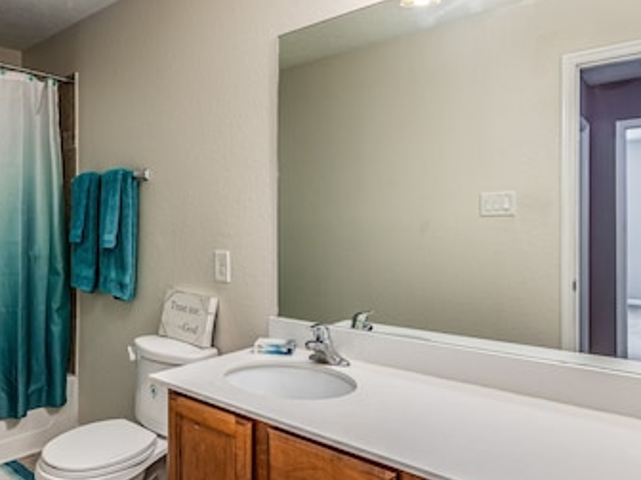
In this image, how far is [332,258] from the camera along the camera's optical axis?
1809mm

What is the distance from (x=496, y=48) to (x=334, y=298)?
0.90 m

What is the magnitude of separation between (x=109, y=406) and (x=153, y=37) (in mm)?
1831

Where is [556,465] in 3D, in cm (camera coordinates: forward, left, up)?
(103, -42, -41)

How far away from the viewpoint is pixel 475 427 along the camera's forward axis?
1.19 m

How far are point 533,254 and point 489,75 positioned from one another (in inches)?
19.9

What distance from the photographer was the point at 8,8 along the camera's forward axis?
2402 mm

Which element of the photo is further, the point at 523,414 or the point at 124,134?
the point at 124,134

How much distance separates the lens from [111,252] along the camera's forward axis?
241cm

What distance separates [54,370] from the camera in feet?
8.52

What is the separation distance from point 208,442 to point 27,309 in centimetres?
169

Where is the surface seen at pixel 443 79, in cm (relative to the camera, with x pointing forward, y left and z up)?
(158, -35, 47)

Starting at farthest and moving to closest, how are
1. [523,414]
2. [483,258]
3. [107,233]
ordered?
[107,233], [483,258], [523,414]

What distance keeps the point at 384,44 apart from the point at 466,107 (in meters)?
0.35

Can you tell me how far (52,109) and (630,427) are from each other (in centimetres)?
272

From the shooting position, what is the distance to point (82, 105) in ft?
8.71

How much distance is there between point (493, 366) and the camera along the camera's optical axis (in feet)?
4.76

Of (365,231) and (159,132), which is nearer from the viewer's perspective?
(365,231)

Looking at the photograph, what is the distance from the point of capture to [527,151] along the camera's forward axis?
1.45 metres

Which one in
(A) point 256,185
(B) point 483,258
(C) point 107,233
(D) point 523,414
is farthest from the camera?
(C) point 107,233

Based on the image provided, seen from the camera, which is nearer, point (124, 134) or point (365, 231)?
point (365, 231)

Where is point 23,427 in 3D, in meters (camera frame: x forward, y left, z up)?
(2.55, 1.56, -0.99)

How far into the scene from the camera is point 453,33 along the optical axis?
1551 mm
